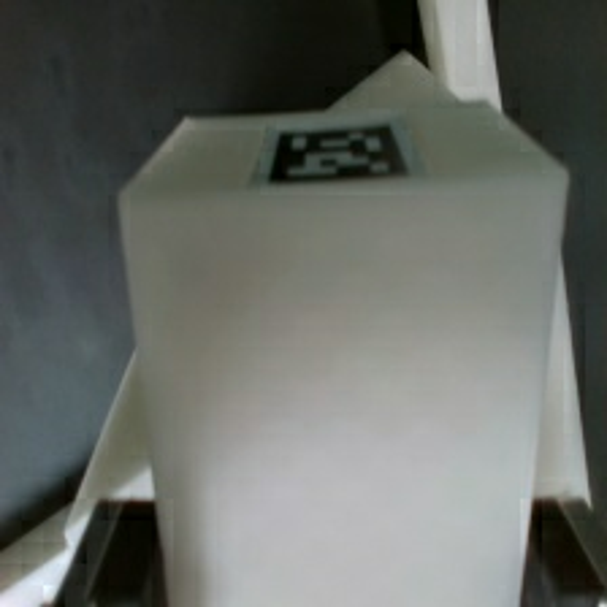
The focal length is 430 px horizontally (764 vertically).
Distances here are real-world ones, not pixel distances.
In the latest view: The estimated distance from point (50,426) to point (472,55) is 10 inches.
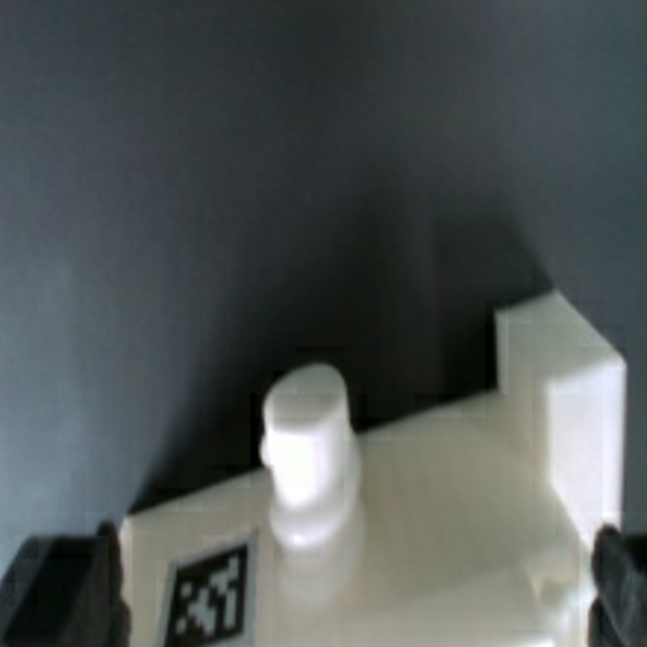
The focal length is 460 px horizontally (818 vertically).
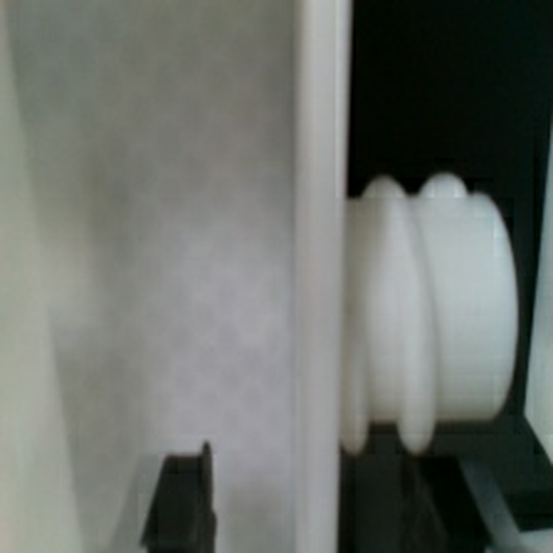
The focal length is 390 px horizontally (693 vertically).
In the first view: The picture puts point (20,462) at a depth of 10 inches.
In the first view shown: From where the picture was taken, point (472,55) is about 7 inches away.
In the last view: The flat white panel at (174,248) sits 4 inches from the camera.
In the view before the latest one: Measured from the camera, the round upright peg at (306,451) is 4 inches away.
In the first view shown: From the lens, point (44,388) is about 10 inches away.
